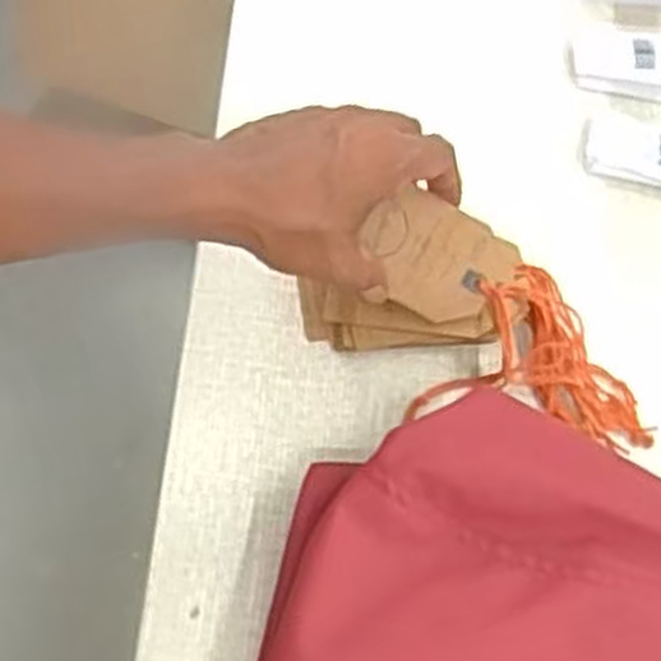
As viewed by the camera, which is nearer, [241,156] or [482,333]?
[241,156]

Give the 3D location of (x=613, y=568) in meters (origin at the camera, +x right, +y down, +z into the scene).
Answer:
(0.126, 0.106, 0.444)

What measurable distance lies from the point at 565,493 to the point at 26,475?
3.282ft

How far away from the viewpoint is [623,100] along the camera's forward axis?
2.033 feet

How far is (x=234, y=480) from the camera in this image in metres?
0.521

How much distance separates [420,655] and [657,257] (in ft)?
1.551

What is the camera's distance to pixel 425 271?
0.532m

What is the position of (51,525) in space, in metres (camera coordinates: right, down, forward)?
(-0.363, 0.253, 1.281)

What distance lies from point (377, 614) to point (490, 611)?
0.051 metres

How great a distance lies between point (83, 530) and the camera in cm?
127.8

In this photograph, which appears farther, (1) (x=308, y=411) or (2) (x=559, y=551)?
(1) (x=308, y=411)

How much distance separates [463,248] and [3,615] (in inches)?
36.63

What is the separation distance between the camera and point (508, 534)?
0.459 metres

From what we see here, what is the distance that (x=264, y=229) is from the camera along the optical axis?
1.425ft

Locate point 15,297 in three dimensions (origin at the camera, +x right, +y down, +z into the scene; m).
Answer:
(-0.437, -0.044, 1.377)

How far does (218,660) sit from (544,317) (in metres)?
0.249

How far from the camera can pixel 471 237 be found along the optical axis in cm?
53.3

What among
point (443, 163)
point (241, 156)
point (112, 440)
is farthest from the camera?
point (112, 440)

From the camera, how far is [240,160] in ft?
1.415

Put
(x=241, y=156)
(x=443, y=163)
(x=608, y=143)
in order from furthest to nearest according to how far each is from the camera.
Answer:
(x=608, y=143) → (x=443, y=163) → (x=241, y=156)

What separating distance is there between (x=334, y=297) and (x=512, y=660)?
21.0 centimetres

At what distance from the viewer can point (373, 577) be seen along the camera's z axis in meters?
0.450
